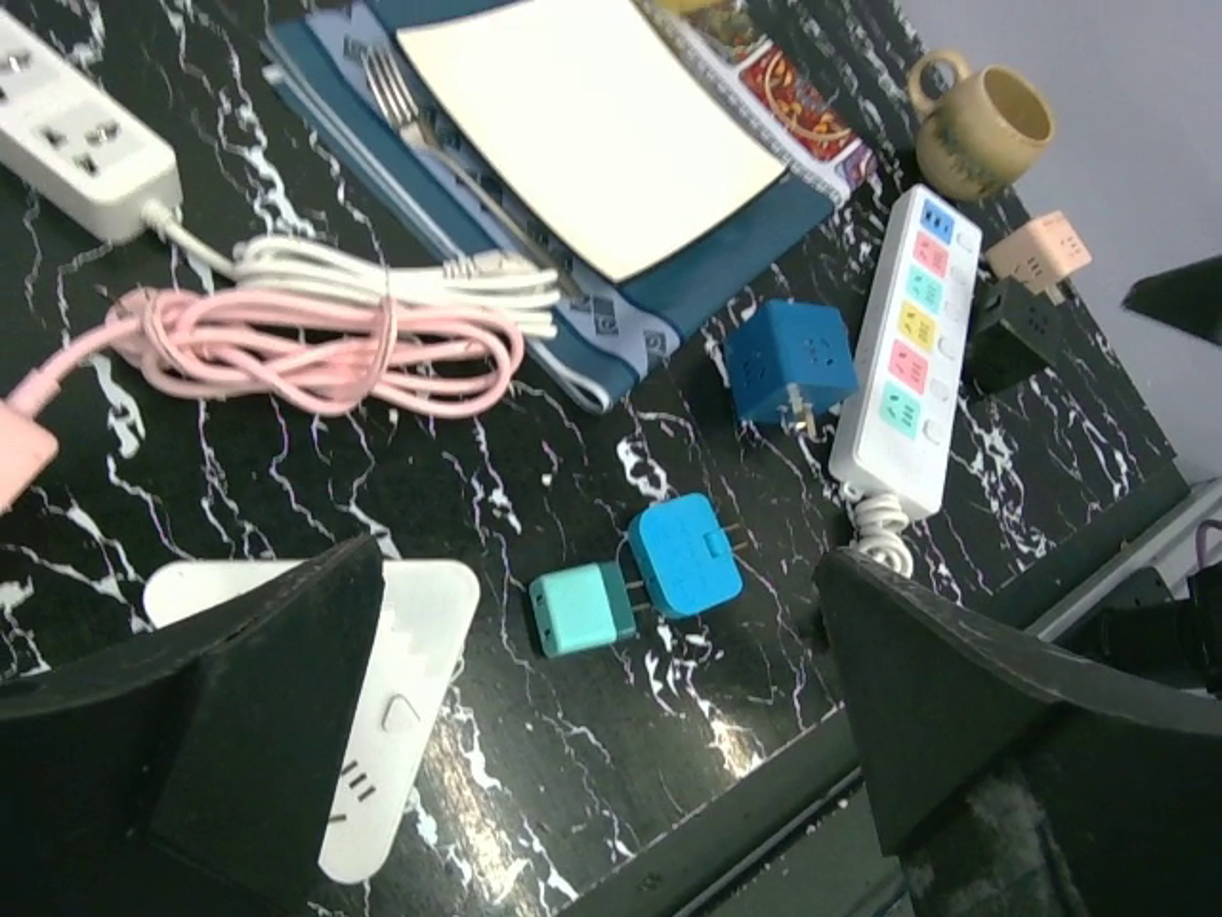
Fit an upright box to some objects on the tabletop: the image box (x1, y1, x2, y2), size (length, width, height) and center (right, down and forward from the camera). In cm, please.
- pink cable: [8, 288, 523, 418]; [21.8, 6.0, 5.0]; [-15.0, -4.7, 36.3] cm
- blue plug adapter: [724, 300, 857, 428]; [7.0, 6.0, 6.0]; [11.3, -5.4, 48.8] cm

